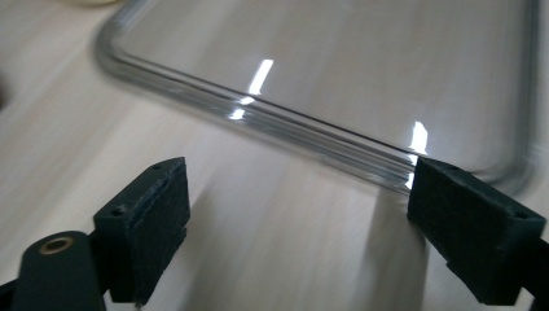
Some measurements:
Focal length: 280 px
For this image, determine the depth of the surface at <308, 258>. (in cm)
Answer:
Maybe 9.7 centimetres.
Compare the depth of the surface at <87, 109> and the surface at <148, 196>; which is closer to the camera?
Answer:
The surface at <148, 196> is in front.
What is the distance between the surface at <263, 189> and the surface at <424, 101>, measured point to point? (in cm)
Answer:
Close to 8.1 centimetres.
Range to the surface at <263, 189>? (in cm)
Answer:
Its depth is about 10.8 centimetres.
Please tell me the depth of the surface at <247, 206> as seen from the camera. (in cm)
Answer:
The surface at <247, 206> sits about 10.5 centimetres away.
The surface at <424, 101> — depth? (in cm)
Answer:
12.4 centimetres from the camera.
Find the depth of the surface at <392, 178>. (in cm)
Answer:
The surface at <392, 178> sits about 10.9 centimetres away.
What is the distance between the surface at <392, 178> and the surface at <247, 206>, measured point to point? (in cm)
Answer:
Looks like 5.7 centimetres.
